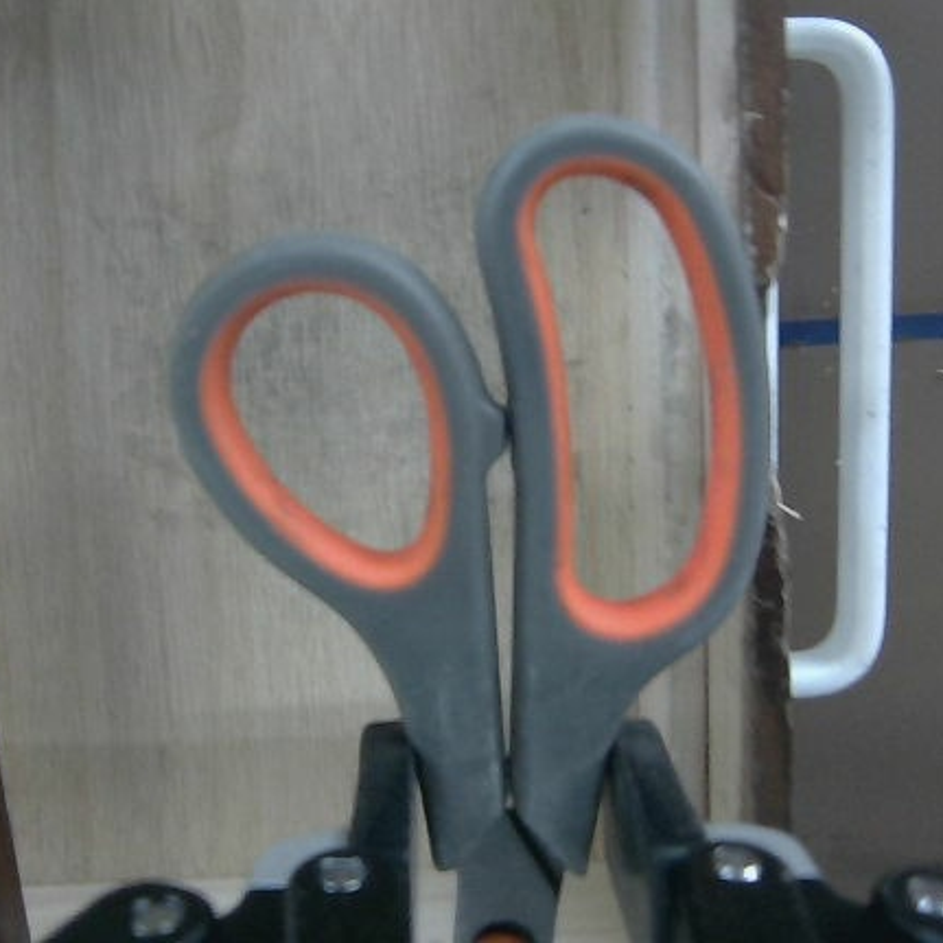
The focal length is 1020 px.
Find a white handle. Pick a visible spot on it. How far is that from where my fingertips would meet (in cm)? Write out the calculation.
Where the fingertips would meet: at (509, 787), depth ≈ 16.0 cm
White handle: at (839, 659), depth ≈ 25.8 cm
Ahead = object depth - fingertip depth = 25.8 - 16.0 = 9.8 cm
Right of the fingertips ≈ 9.1 cm
Down from the fingertips ≈ 0.3 cm
Straight-line distance = √(ahead² + right² + down²) = √(9.8² + 9.1² + 0.3²) = 13.4 cm
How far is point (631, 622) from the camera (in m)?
0.142
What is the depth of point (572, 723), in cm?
14.3
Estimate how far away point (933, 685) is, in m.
0.404
